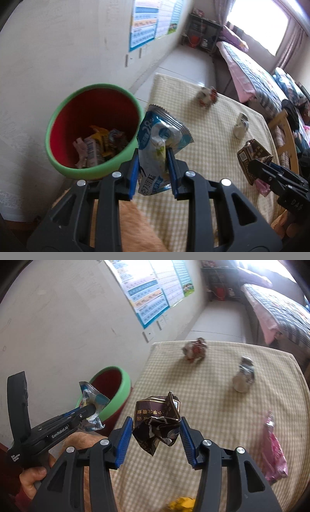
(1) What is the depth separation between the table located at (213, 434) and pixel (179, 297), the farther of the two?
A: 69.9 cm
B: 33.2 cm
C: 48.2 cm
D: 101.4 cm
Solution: A
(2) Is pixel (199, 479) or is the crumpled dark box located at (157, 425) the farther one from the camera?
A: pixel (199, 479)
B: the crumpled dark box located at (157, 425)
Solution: A
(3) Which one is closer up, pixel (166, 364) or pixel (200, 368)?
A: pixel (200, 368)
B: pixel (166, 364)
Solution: A
